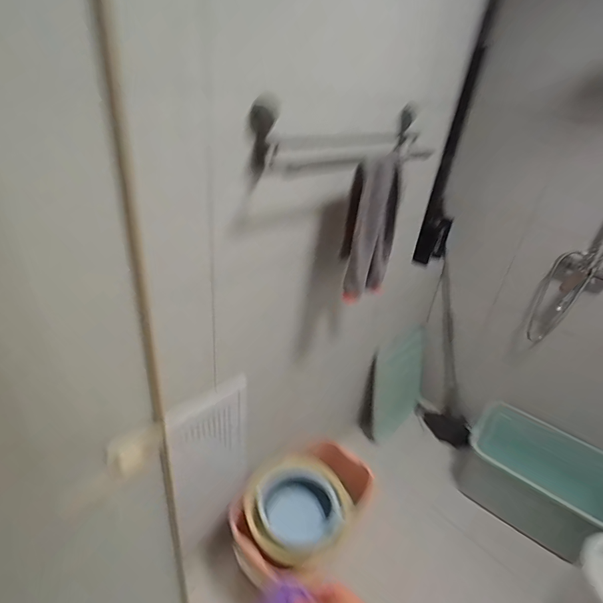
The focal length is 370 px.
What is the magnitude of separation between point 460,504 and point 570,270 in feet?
4.159

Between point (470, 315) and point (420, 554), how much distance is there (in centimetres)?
130.3

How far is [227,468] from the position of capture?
1384 mm

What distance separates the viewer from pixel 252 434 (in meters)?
2.212

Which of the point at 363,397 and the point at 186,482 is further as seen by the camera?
the point at 363,397

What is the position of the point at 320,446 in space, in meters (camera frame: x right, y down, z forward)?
(0.076, 0.582, 1.504)

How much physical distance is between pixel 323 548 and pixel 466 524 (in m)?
1.032

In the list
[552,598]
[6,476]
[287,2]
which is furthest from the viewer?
[552,598]

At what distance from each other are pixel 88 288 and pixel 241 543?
932 mm

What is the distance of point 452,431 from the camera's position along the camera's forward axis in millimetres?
1914

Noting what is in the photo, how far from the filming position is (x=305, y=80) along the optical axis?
131.8 cm

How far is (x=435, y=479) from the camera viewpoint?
6.395 feet

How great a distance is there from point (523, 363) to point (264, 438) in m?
1.430

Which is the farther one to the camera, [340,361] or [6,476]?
[340,361]

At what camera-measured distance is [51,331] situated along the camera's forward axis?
2.242 ft

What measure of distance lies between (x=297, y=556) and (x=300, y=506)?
18.1 cm

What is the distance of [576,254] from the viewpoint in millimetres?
1344

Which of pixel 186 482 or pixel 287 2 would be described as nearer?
pixel 287 2

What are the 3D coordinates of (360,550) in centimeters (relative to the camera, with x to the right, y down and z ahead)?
(31.7, 134.2, 201.4)

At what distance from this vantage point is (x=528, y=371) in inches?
63.87

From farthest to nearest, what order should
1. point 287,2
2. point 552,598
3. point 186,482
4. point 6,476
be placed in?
point 552,598
point 186,482
point 287,2
point 6,476

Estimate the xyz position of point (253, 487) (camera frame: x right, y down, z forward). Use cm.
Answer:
(-17.9, 68.9, 138.6)

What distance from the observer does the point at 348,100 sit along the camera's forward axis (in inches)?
46.41
